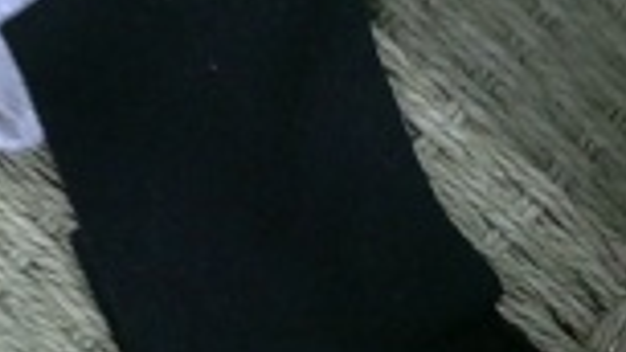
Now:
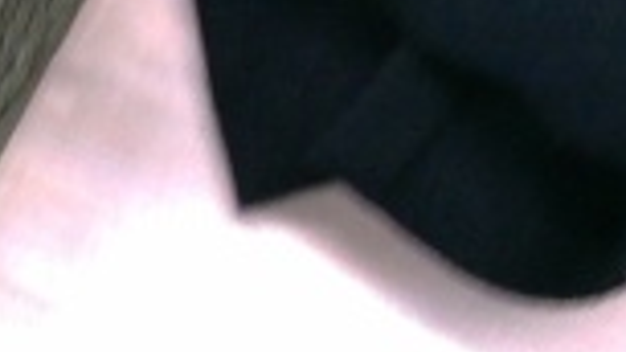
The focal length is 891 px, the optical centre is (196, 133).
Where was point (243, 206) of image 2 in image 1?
out of view
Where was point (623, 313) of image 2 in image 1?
out of view
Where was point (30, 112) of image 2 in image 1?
out of view
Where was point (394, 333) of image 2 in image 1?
out of view
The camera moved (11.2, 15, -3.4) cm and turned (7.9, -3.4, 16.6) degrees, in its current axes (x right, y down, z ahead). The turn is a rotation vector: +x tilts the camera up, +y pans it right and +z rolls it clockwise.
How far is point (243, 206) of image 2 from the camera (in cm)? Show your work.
Match in image 1: out of view, so can't triangulate
Depth by eye ≈ 21.3 cm
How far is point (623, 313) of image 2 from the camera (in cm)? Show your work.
Match in image 1: out of view, so can't triangulate
Depth by eye ≈ 20.0 cm
